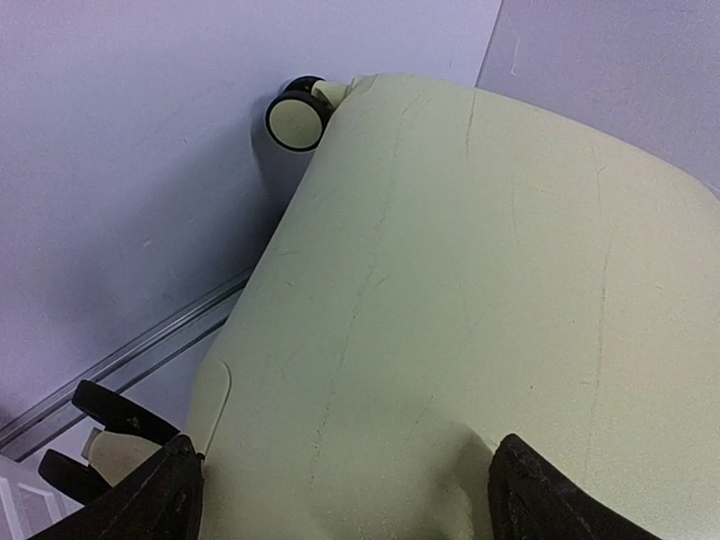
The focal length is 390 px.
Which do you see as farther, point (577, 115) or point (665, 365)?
point (577, 115)

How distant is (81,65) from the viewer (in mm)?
160

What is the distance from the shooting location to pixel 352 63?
33.3 cm

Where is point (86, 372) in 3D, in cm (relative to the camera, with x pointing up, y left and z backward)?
(-10.9, 26.5, -31.1)

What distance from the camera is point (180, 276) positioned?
1.141ft

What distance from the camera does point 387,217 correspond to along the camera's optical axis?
0.520ft

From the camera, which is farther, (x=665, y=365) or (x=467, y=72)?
(x=467, y=72)

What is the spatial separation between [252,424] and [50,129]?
20.3 cm

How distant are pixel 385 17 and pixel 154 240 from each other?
0.30 meters

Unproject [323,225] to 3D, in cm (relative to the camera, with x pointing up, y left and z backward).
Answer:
(1.6, 1.1, -15.5)

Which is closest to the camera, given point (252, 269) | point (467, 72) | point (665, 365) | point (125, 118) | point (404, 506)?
point (404, 506)

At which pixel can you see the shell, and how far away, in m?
[473, 291], 0.138 m

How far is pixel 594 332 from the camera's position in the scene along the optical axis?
0.13 metres

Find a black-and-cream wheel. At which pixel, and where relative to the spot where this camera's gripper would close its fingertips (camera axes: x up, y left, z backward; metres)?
(294, 116), offset (0.169, 0.044, -0.193)

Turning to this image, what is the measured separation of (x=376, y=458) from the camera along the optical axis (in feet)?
0.33

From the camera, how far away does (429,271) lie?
0.14 m

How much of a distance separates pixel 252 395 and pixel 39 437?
1.101ft

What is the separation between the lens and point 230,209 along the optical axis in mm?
345

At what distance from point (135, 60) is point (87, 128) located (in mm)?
51
